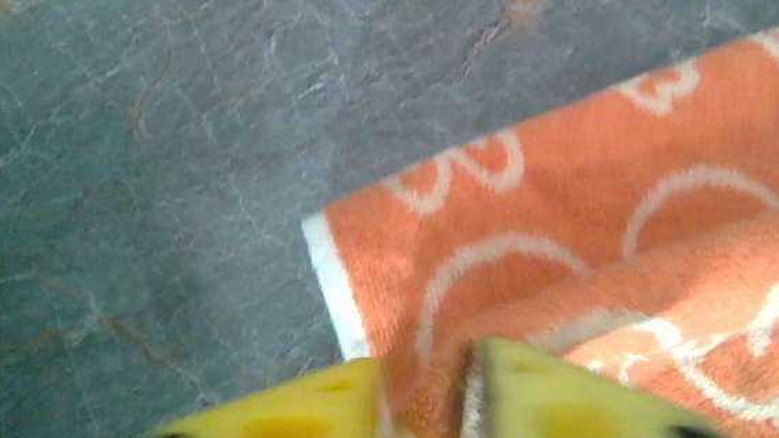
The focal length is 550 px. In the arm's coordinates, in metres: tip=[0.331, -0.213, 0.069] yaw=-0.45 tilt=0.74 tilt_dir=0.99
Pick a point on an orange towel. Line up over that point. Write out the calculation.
Orange towel: pixel (624, 232)
Spot straight below the gripper: (417, 360)
Error right in the image: about 0.054 m
Error up in the image: about 0.031 m
Image right, in the arm's axes = (cos(yaw), sin(yaw)) = (cos(-0.45), sin(-0.45)) = (0.900, -0.435)
Image up, in the arm's axes = (-sin(yaw), cos(yaw)) = (0.435, 0.900)
Move = error right * image right + error up * image up = 0.054 * (0.900, -0.435) + 0.031 * (0.435, 0.900) = (0.062, 0.004) m
Goal = tip + move = (0.331, -0.213) + (0.062, 0.004) = (0.393, -0.209) m
Distance to move = sqrt(0.062^2 + 0.004^2) = 0.062 m
Lined up to begin with (within 0.02 m)? 0.062 >= 0.02, so no
